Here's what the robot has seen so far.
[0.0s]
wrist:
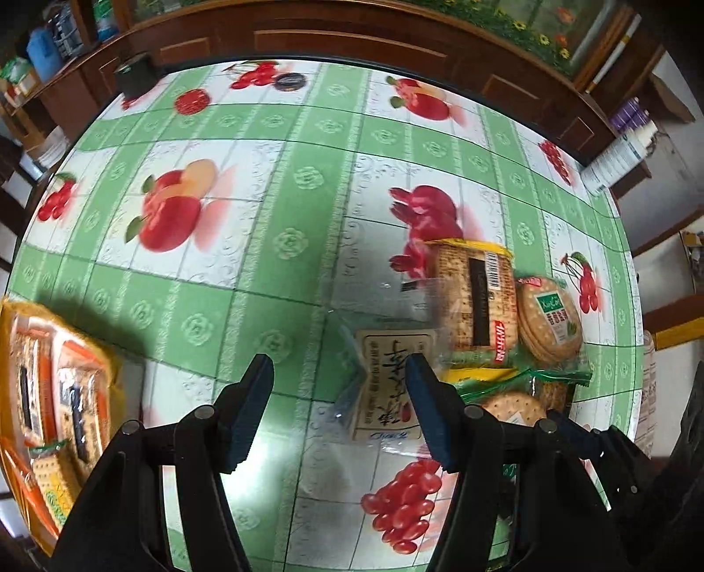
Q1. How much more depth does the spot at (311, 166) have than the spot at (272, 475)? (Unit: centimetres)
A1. Around 6.4 cm, I think.

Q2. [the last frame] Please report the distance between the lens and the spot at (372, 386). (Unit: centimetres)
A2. Looks like 11.8 cm.

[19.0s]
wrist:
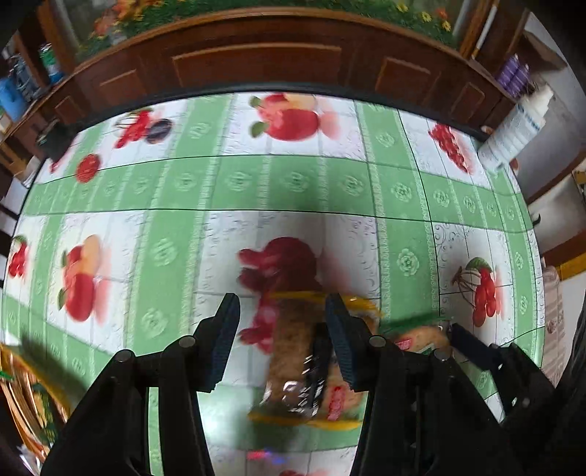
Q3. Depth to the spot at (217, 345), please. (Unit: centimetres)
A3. The camera is 7.7 cm from the spot at (217, 345).

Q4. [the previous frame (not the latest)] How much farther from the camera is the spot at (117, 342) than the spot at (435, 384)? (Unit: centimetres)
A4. Depth difference is 5.7 cm.

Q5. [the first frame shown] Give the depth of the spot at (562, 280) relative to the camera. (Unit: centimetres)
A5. 19.7 cm, roughly.

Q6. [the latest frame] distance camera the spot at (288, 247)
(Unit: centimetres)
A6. It's about 16.8 cm away.

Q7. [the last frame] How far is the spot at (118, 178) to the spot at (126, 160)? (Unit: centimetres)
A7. I get 2.6 cm.

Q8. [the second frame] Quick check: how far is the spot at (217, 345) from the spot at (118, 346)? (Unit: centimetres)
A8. Just about 13.7 cm.

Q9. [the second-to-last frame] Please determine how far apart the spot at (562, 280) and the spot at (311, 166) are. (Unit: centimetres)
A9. Best guess: 25.5 cm.

